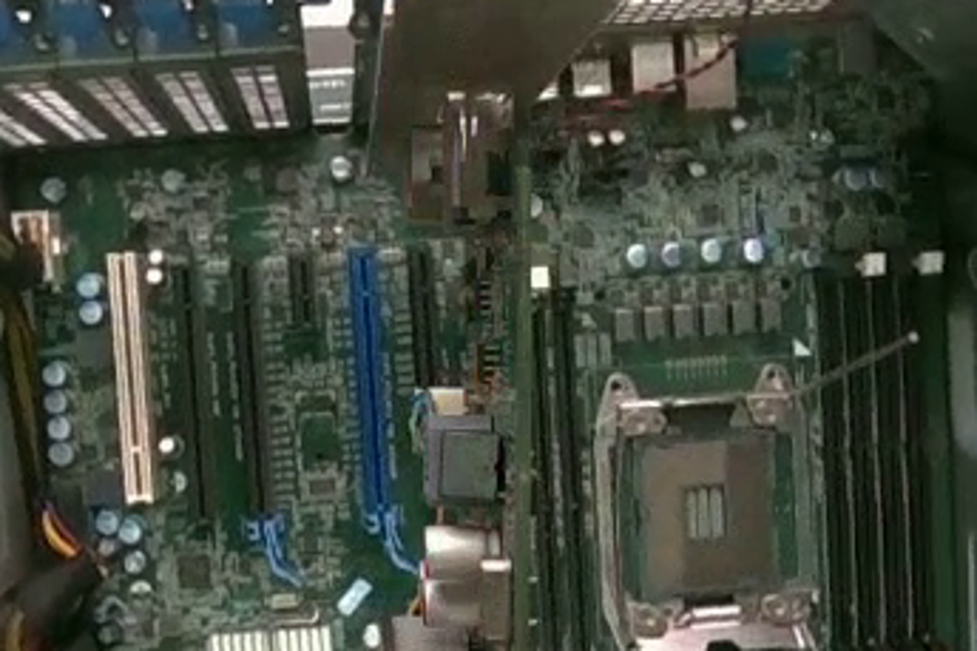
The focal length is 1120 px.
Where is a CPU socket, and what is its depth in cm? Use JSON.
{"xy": [702, 515], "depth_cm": 39.7}
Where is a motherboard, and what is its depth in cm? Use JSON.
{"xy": [285, 368], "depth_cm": 39.3}
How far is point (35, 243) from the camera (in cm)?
35.8
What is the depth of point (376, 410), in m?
0.386
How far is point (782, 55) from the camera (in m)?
0.388
